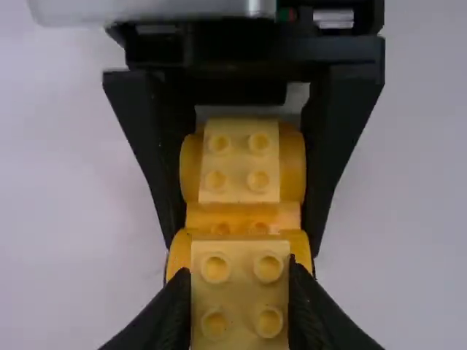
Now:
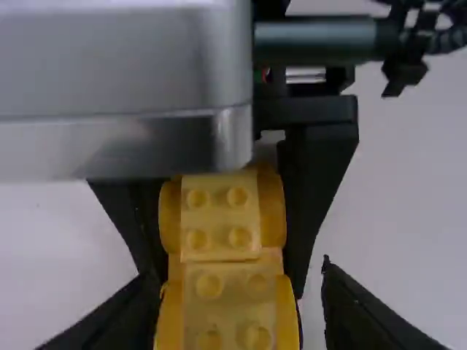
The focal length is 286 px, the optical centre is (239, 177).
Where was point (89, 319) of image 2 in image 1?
on the gripper
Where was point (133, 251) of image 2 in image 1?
[157, 194]
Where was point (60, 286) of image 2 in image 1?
[86, 234]
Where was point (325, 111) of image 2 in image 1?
[353, 52]
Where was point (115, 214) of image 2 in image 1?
[143, 152]
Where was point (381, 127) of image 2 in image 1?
[411, 103]
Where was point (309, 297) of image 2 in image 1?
[327, 263]
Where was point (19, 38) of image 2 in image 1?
out of view
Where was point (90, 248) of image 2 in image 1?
[116, 201]
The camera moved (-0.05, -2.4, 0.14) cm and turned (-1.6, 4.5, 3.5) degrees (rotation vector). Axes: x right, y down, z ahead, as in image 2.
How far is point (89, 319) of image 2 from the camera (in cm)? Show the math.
Match in image 1: it moves with the camera, so can't triangulate
Estimated depth ~ 6.1 cm
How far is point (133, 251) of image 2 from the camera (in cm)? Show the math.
Match in image 1: (157, 194)
Lens distortion: small
Without the rotation = (157, 194) rotated by (1.6, -4.5, -3.5) degrees = (133, 192)
Disparity in y = 192 - 251 = -59 px
Pixels from centre = 192 - 177 = 15 px
Depth = (focal length * move down - pixels from centre * move ahead) / disparity = (286 * (-2.4) - 15 * 0.14) / (-59) = (-686.4 - 2.1) / (-59) = -688.5 / (-59) = 11.7 cm
